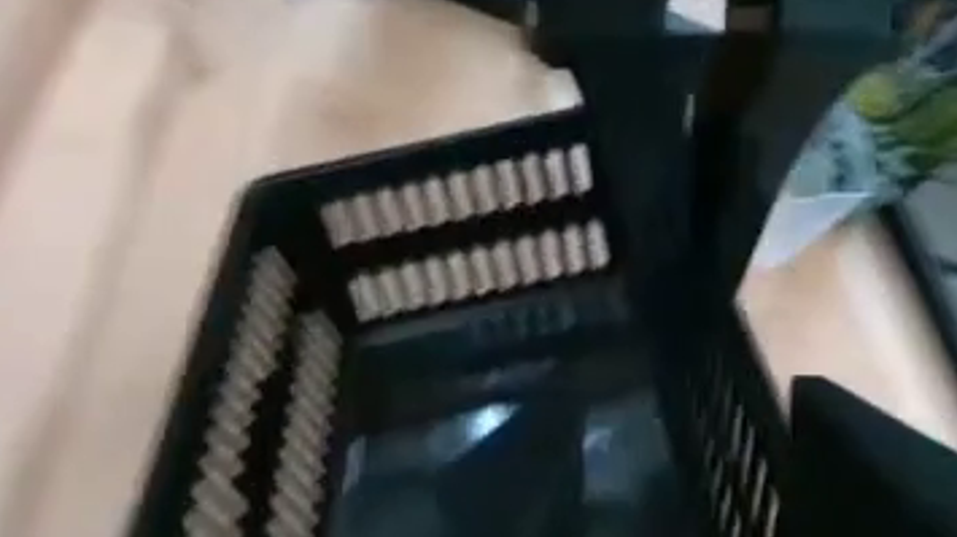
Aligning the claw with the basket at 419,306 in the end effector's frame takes 0.060 meters left and 0.040 meters down.
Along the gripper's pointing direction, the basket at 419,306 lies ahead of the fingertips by 0.123 meters.
